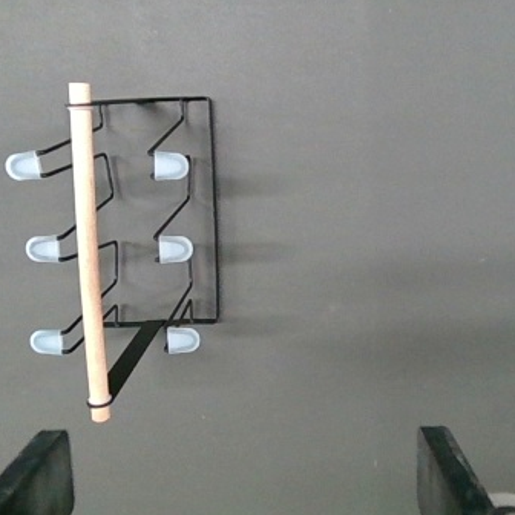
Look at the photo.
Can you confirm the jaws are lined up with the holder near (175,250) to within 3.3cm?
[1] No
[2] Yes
1
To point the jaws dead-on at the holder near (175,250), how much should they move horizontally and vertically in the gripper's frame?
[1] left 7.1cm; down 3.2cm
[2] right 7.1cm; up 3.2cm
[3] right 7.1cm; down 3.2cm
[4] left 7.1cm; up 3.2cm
4
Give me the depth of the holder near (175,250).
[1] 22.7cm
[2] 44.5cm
2
